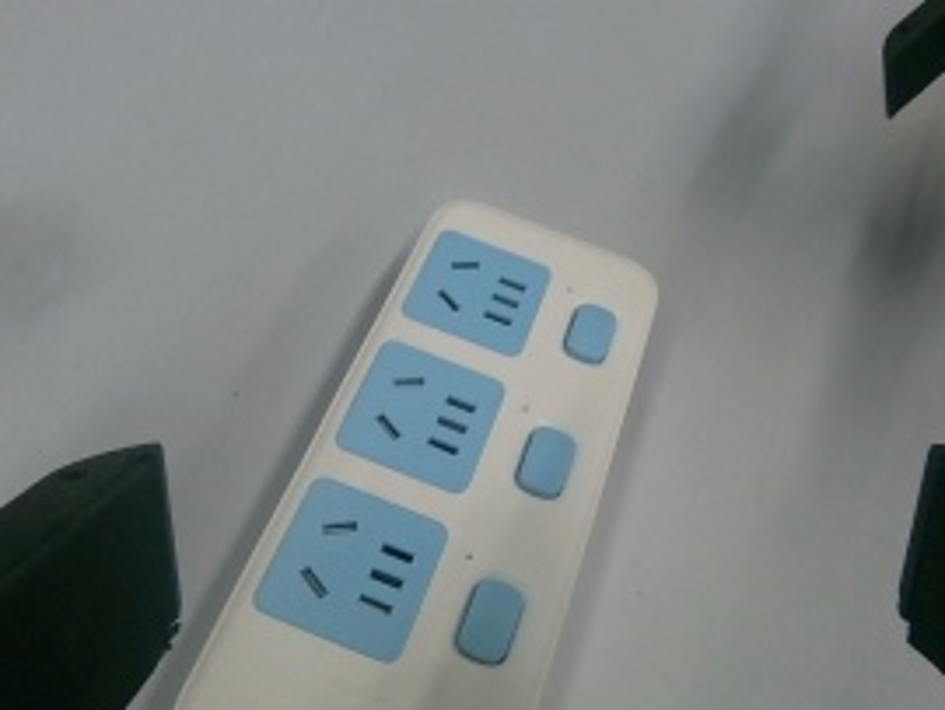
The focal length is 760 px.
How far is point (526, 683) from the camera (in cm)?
16.5
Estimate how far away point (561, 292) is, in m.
0.21
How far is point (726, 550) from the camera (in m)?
0.22
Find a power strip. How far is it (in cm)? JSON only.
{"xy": [362, 687], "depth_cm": 16.0}
